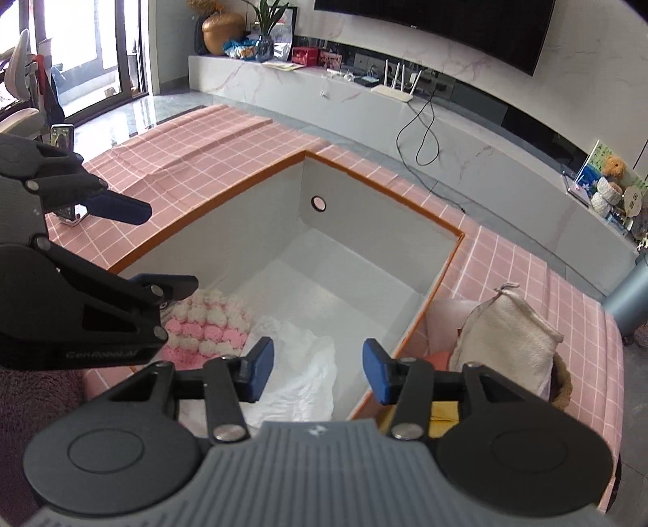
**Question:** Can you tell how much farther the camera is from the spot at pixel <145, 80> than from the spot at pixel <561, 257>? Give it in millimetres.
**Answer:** 718 mm.

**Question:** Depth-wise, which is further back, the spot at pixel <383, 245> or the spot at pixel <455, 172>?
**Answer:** The spot at pixel <455, 172>.

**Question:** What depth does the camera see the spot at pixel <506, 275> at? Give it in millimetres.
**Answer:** 436 mm.

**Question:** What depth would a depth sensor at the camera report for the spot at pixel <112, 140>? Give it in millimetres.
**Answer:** 1436 mm.

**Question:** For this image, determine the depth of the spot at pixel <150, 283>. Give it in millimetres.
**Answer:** 136 mm.

